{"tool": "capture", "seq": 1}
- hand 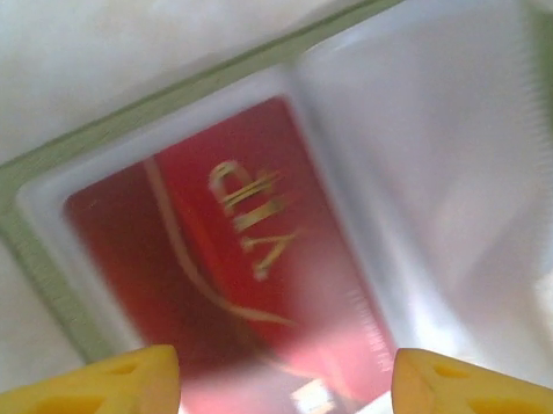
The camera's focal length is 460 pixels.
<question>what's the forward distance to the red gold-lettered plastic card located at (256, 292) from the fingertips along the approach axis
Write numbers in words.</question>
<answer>Three centimetres.</answer>
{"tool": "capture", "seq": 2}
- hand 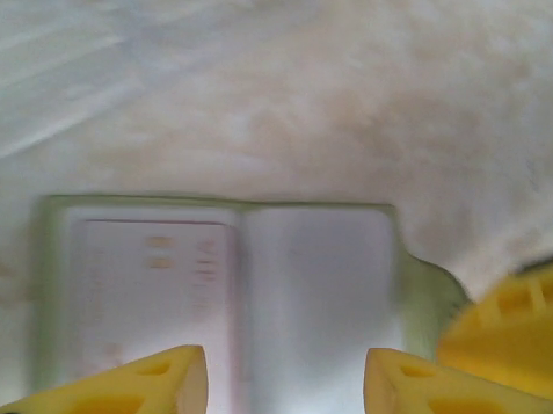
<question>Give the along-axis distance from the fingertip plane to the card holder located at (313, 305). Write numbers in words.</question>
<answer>Eight centimetres.</answer>
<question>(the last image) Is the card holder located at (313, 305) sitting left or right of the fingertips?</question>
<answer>Right.</answer>
